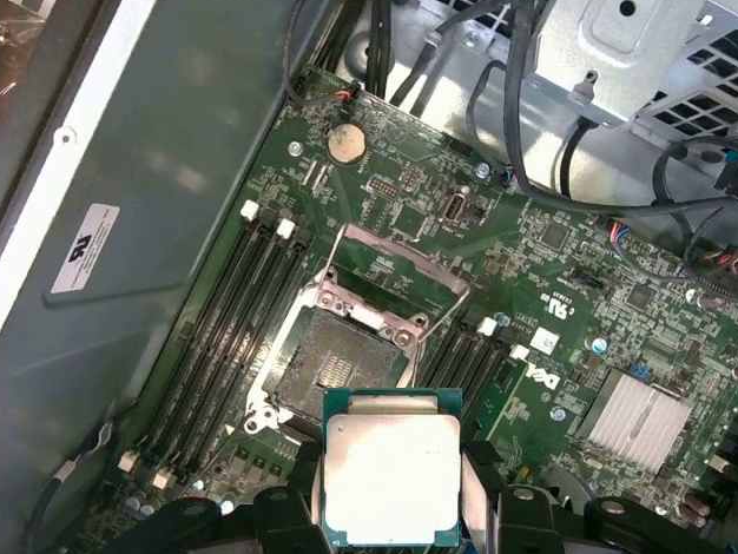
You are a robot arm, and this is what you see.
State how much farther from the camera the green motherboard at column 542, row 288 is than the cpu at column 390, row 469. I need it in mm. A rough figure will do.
110 mm
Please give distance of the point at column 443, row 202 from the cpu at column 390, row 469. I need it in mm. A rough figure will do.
152 mm
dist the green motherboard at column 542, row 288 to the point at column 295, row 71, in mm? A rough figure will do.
177 mm
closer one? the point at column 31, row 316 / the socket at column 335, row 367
the point at column 31, row 316
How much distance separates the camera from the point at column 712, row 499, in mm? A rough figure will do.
262 mm
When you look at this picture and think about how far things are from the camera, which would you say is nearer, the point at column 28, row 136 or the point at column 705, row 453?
the point at column 28, row 136
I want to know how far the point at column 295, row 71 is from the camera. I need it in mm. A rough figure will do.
244 mm
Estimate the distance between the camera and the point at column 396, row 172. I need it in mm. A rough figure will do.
254 mm
